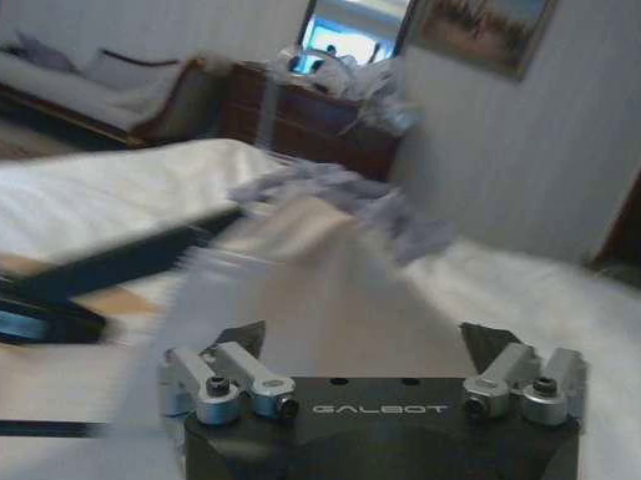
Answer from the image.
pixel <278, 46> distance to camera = 3.46 m
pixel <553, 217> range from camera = 3.39 m
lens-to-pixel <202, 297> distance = 0.27 m
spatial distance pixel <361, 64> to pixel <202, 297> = 3.14 m
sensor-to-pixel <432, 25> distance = 3.25 m
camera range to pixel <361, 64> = 3.16 m
